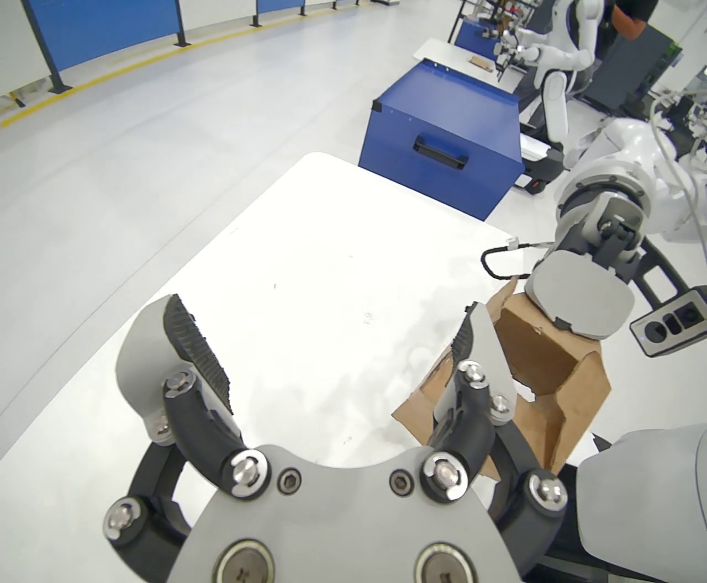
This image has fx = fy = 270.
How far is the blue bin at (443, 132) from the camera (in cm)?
65.7
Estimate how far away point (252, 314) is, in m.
0.413
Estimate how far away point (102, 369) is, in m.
0.328
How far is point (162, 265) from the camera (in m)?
1.205
